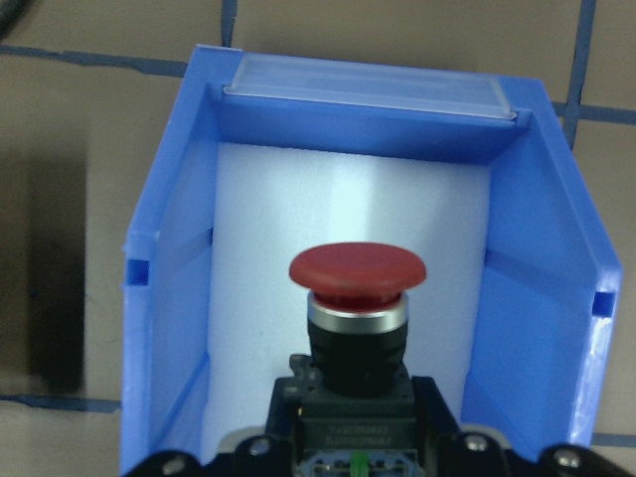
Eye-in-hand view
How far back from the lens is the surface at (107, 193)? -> about 12.3 inches
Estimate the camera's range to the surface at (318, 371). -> about 5.9 inches
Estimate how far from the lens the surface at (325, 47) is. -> about 12.0 inches
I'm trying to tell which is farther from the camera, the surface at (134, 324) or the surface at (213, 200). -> the surface at (213, 200)
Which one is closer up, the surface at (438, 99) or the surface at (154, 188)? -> the surface at (154, 188)
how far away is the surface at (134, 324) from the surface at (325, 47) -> about 8.5 inches
